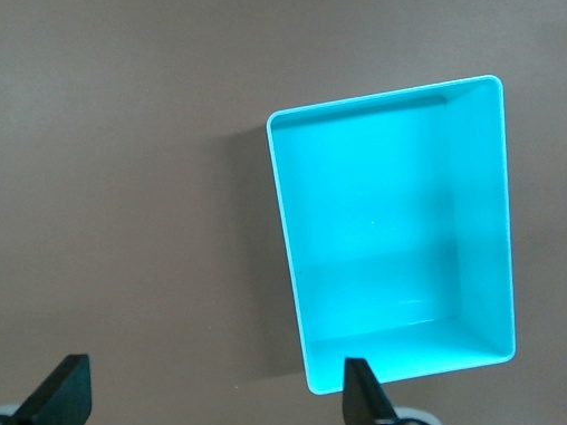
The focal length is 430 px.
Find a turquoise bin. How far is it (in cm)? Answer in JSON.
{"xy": [392, 180], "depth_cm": 54.5}
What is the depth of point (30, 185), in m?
0.535
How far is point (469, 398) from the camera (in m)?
0.606
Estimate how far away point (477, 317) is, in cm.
54.3
